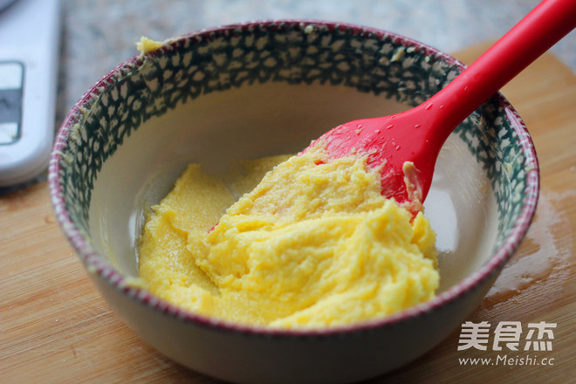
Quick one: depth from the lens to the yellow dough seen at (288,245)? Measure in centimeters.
33.2cm
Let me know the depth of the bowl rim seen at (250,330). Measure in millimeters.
279mm
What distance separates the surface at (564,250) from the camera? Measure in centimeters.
37.8cm
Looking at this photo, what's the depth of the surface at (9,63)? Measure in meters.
0.469m
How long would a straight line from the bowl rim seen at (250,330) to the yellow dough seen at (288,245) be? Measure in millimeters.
59mm
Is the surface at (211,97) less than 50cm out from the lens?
Yes
